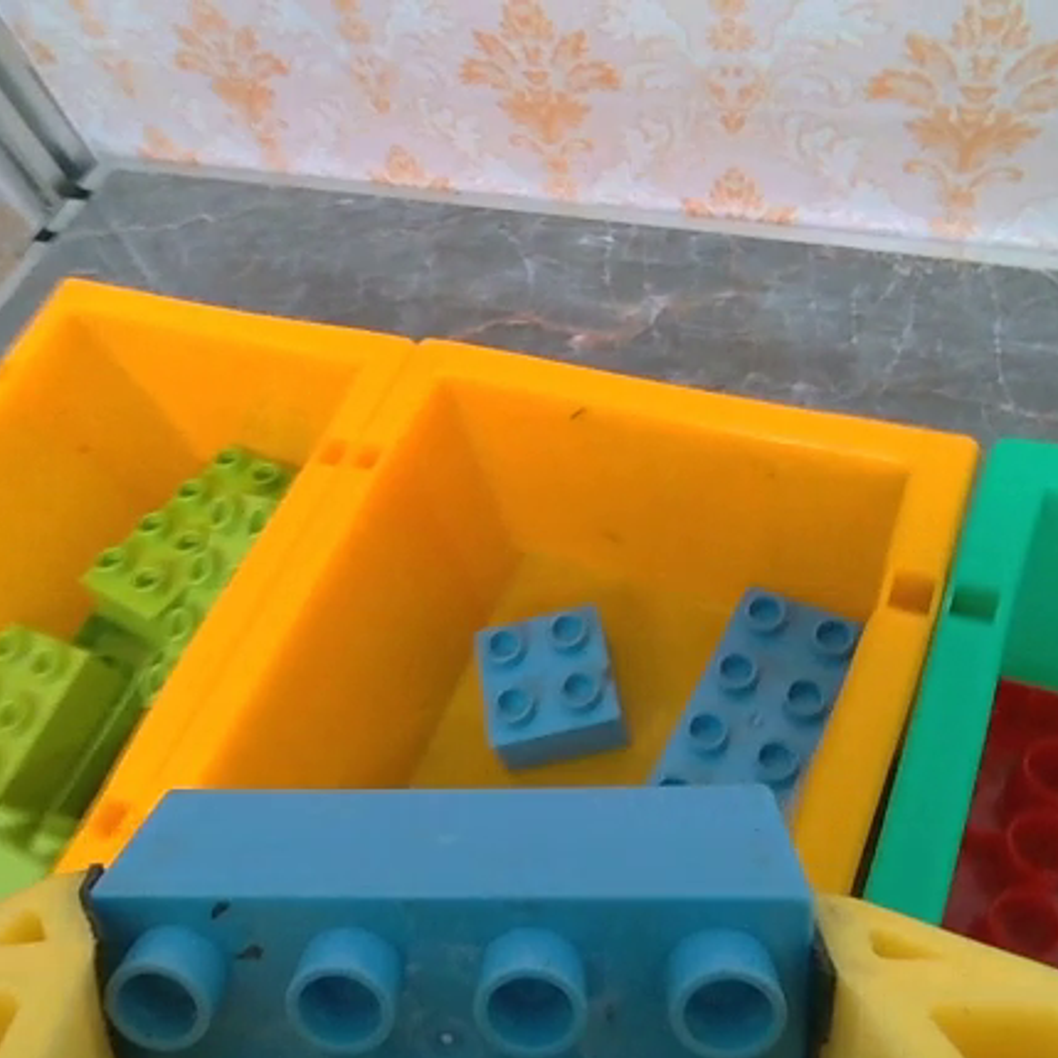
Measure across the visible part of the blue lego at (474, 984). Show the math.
True size ≈ 5.6 cm
Endpoints: (104, 984), (810, 984)
Size in the image = 810 - 104 = 706 px
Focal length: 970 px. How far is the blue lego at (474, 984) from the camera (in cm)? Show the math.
Distance from the camera = focal length × true size / size in the image = 970 × 5.6 / 706 = 7.7 cm
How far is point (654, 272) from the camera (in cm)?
32.1
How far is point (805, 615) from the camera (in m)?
0.222
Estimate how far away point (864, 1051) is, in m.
0.072
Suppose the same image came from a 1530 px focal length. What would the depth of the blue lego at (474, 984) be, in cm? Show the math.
Distance from the camera = focal length × true size / size in the image = 1530 × 5.6 / 706 = 12.1 cm
